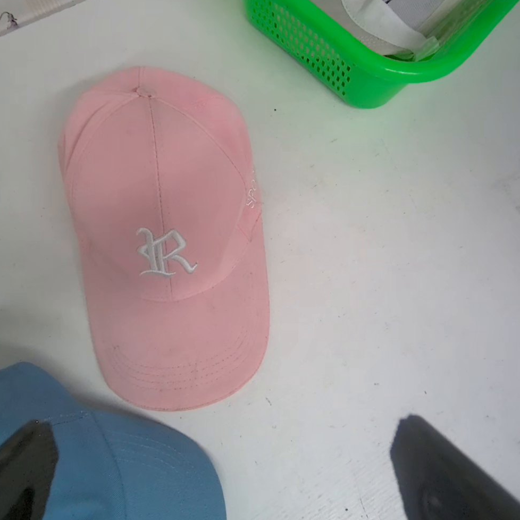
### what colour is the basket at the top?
the basket is bright green.

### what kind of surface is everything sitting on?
a scuffed white surface

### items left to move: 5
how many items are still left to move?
there are 5 items left to move.

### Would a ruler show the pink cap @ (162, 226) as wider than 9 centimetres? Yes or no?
Yes.

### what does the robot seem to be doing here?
it looks like it's sorting or picking up caps, maybe to put them in the basket.

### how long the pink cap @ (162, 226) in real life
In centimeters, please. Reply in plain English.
The object referred to as the pink cap @ (162, 226) is roughly 25.4 centimetres long.

